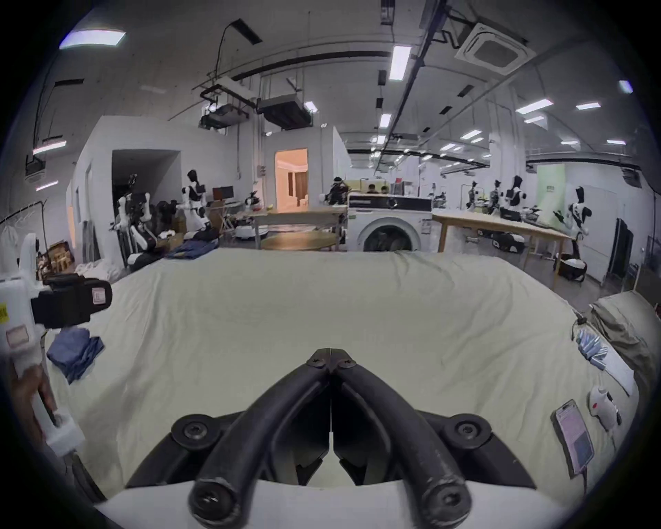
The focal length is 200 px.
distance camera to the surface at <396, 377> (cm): 28.1
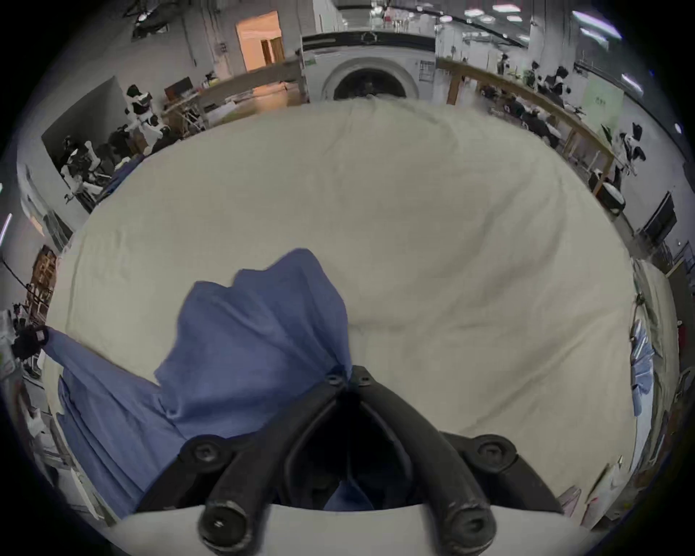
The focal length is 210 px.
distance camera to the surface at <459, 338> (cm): 13.5
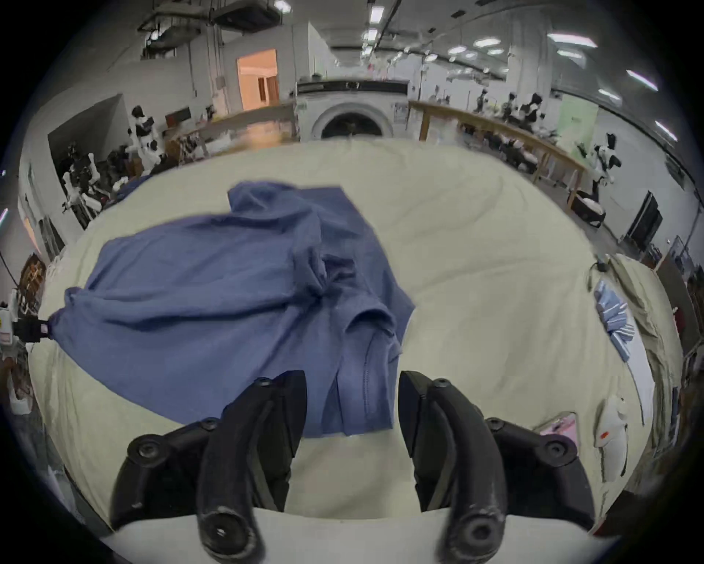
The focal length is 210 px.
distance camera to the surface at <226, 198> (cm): 35.5
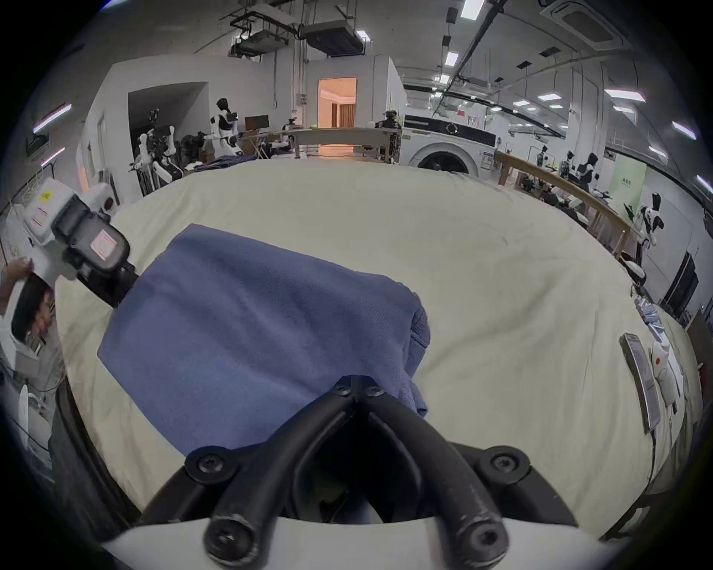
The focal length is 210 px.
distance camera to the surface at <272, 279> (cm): 19.0
